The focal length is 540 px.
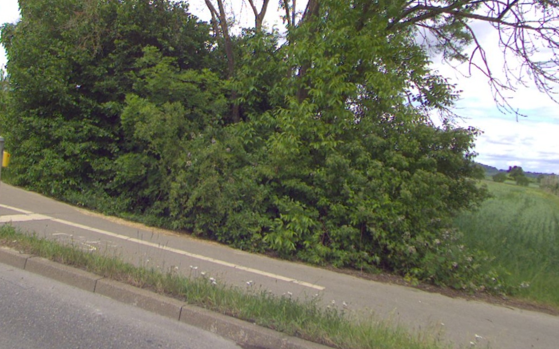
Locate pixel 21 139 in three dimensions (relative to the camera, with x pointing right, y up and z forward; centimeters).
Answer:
(-695, 88, 1361)

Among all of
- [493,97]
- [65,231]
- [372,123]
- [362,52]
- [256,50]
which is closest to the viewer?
[65,231]

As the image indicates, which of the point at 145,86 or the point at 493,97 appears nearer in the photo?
the point at 493,97

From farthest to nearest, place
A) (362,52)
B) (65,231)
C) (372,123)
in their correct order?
1. (362,52)
2. (372,123)
3. (65,231)

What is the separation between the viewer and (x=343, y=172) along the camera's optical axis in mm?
10432

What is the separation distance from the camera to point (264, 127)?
1287 cm

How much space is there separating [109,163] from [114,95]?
389 cm

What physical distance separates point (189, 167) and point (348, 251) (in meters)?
3.43

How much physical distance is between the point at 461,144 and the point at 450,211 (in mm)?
1488

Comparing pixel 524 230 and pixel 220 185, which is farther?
pixel 524 230

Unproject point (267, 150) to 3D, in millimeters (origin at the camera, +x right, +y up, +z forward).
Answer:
(-281, 489, 11608)

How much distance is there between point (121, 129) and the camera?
41.4 feet

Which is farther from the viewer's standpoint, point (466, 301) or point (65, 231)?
point (466, 301)

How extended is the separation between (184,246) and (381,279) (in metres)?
3.47

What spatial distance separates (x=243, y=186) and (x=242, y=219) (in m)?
0.62

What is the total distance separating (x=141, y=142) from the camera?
1184 centimetres

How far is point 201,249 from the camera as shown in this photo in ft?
31.3

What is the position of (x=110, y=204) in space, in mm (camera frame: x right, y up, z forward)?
(-3788, -660, 11725)

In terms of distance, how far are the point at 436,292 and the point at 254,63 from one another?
5473 millimetres

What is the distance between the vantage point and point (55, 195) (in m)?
12.7

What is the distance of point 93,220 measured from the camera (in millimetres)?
10531

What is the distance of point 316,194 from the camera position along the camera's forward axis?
35.8ft

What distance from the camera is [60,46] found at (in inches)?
508
